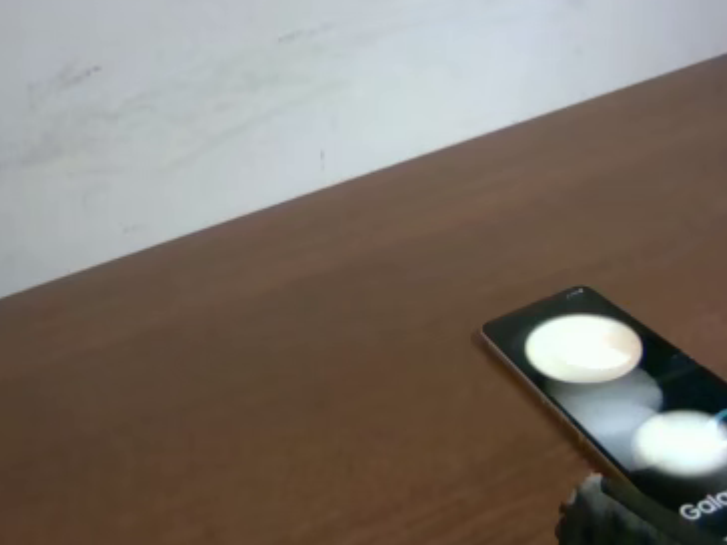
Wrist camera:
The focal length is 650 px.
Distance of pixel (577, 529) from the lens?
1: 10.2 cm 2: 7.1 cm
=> 1
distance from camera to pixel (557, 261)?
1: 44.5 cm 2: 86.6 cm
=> 1
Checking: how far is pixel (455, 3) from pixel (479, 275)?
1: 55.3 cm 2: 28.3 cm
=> 2
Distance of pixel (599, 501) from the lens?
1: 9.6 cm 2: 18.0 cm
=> 1
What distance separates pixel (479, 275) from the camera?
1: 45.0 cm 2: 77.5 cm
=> 1
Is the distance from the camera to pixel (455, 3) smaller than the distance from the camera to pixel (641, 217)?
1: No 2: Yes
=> 1
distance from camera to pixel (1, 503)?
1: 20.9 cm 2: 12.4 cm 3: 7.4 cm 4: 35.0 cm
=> 4
